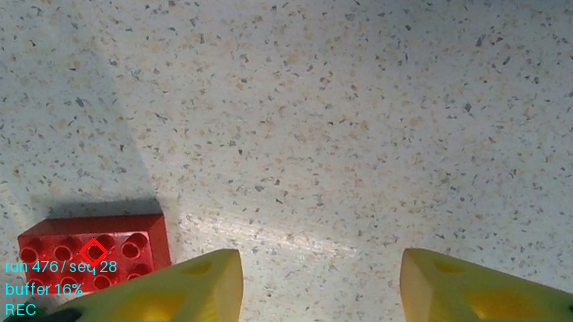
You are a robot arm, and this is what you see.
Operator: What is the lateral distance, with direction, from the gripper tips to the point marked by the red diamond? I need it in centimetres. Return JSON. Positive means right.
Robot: {"right_cm": -10.6}
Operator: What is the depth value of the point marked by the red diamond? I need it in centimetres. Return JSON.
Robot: {"result_cm": 17.9}
